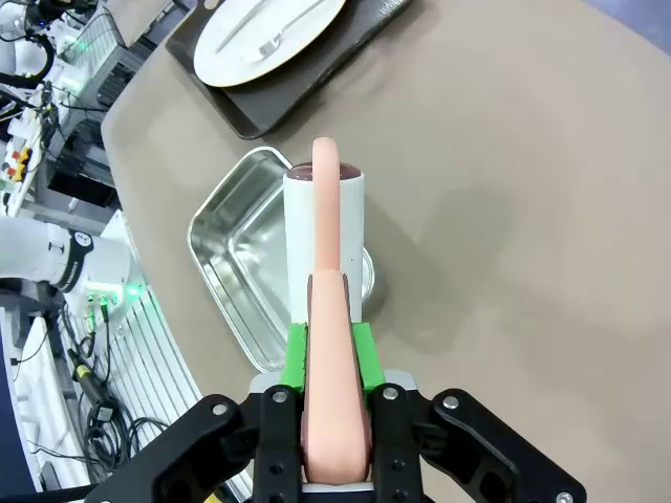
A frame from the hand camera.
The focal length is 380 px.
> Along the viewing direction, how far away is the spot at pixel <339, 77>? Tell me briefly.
I'd estimate 15.1in.
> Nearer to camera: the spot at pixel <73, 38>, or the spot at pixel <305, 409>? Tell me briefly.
The spot at pixel <305, 409>, I think.
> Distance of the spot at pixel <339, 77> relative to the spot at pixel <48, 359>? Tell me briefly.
They're about 38.9in apart.
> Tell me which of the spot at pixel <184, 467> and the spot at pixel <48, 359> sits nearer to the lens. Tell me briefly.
The spot at pixel <184, 467>, it seems.
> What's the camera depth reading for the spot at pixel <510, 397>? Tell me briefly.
That's 9.8in.
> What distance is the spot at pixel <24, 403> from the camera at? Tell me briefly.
I'd estimate 32.6in.
